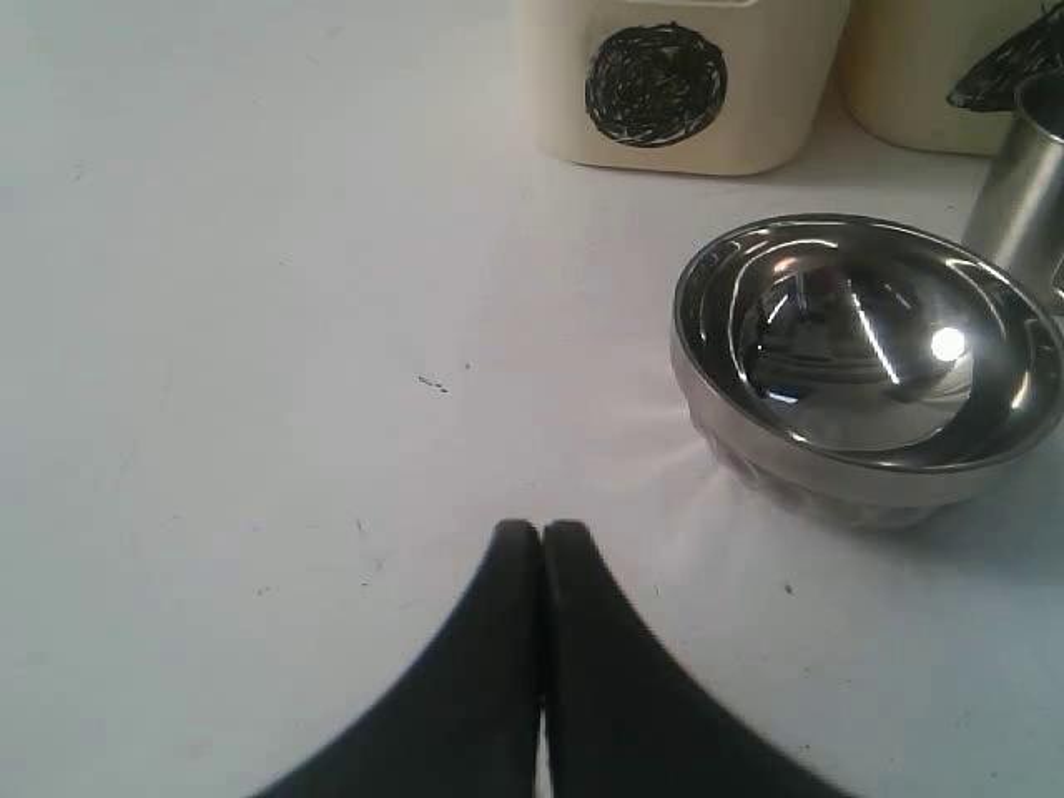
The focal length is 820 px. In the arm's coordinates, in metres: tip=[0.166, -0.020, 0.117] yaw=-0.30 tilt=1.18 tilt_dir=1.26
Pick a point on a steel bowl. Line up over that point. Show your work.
Steel bowl: pixel (866, 366)
Going straight down, the gripper lands: below the picture
Offset right in the picture ≈ 0.114 m
Offset up in the picture ≈ 0.134 m
Picture right, in the arm's axes = (cos(yaw), sin(yaw)) = (cos(-0.30), sin(-0.30)) = (0.955, -0.296)
Picture up, in the arm's axes = (-sin(yaw), cos(yaw)) = (0.296, 0.955)
Move = offset right · picture right + offset up · picture up = 0.114 · (0.955, -0.296) + 0.134 · (0.296, 0.955) = (0.149, 0.094) m
Target = tip + move = (0.166, -0.020) + (0.149, 0.094) = (0.315, 0.074) m
Length of the move = √(0.149² + 0.094²) = 0.176 m
Lined up to begin with (within 0.02 m)? 0.176 ≥ 0.02, so no
